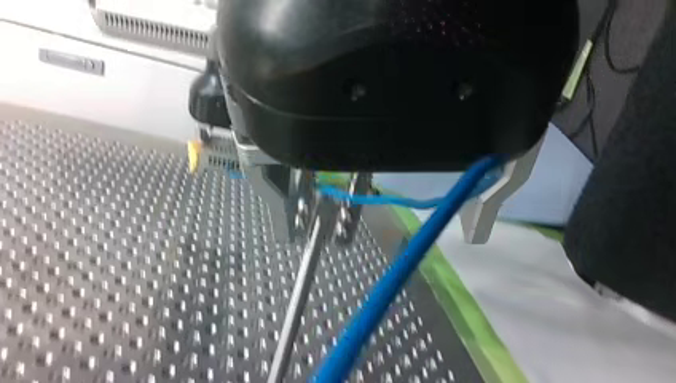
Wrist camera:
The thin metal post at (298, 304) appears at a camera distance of 0.22m.
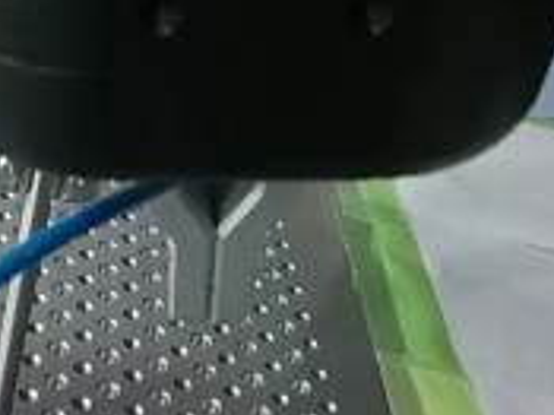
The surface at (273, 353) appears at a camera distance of 0.41m.
